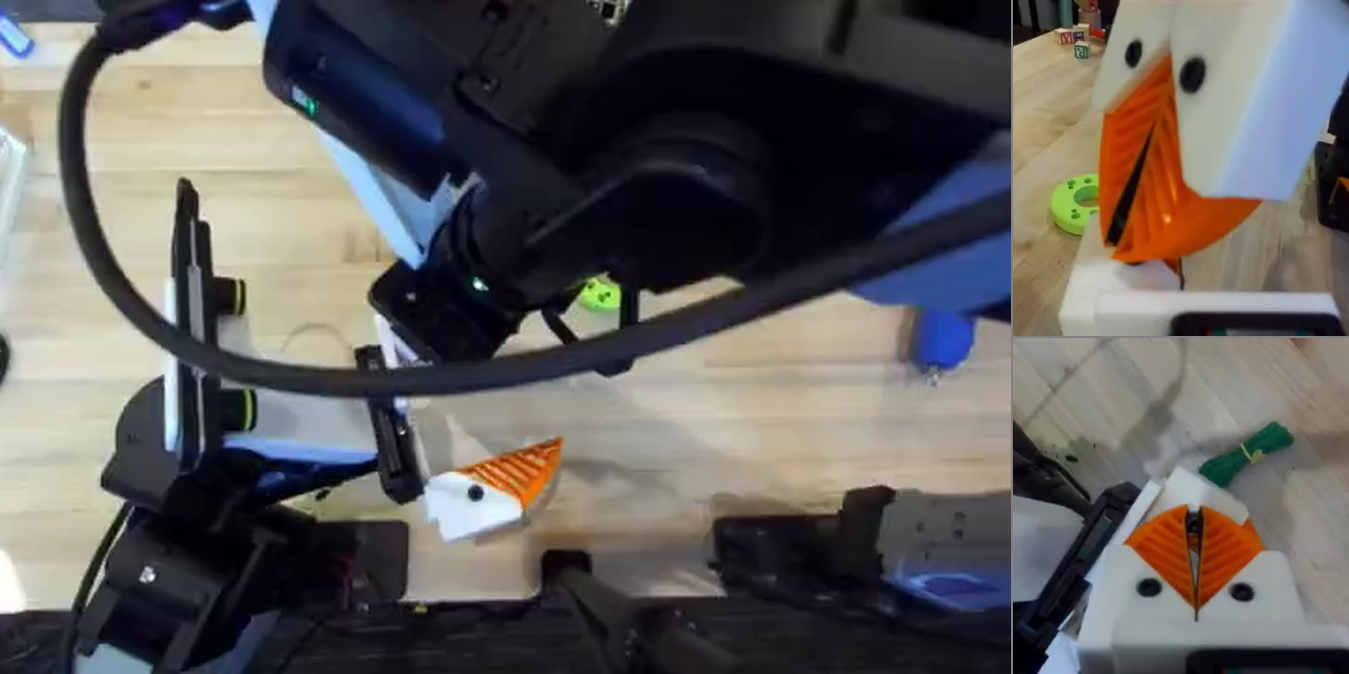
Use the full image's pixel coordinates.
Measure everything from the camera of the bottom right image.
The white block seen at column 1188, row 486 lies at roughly 21 cm from the camera.
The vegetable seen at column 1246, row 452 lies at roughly 34 cm from the camera.
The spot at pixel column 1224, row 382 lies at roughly 35 cm from the camera.
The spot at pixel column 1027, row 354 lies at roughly 38 cm from the camera.
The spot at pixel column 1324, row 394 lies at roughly 34 cm from the camera.
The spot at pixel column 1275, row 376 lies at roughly 35 cm from the camera.
